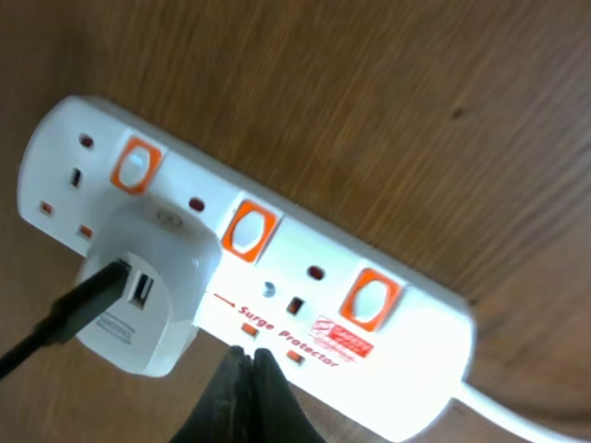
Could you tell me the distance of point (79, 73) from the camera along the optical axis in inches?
6.99

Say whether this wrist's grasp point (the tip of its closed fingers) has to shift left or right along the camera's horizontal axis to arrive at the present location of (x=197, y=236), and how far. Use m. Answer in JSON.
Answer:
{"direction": "left", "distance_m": 0.025}

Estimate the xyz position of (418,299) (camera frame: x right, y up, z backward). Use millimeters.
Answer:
(46, -30, -157)

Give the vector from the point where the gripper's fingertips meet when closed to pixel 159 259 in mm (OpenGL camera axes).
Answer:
(-35, 22, -36)

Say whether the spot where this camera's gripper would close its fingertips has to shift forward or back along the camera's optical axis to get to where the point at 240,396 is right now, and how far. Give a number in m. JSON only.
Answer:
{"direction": "back", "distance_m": 0.023}

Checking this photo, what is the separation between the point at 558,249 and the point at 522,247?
12 mm

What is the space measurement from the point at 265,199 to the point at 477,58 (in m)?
0.092

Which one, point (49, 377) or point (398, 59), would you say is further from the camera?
point (49, 377)

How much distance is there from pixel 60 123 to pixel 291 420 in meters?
0.158

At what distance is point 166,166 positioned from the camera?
0.520ft

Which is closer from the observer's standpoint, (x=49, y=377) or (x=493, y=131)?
(x=493, y=131)

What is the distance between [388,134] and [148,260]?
0.103 m

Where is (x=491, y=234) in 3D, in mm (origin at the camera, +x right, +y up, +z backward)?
(77, -5, -167)

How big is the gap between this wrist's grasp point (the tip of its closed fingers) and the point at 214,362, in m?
0.130

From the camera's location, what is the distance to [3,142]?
0.197 m

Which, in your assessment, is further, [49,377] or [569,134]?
[49,377]

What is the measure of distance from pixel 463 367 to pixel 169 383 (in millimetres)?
155

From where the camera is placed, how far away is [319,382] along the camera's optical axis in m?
0.172

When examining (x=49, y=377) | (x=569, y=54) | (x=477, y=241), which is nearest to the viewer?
(x=569, y=54)

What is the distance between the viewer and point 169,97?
173 millimetres

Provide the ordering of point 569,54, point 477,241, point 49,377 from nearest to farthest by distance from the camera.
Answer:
point 569,54 < point 477,241 < point 49,377

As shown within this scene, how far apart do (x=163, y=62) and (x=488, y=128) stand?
0.134 m

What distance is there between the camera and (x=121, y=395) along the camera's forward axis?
9.18 inches

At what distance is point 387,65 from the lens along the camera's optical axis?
0.155 m

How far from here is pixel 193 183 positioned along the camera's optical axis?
6.22 inches

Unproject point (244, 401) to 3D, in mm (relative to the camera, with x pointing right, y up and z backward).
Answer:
(-10, -35, -77)

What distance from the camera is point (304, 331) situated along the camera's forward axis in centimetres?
16.5
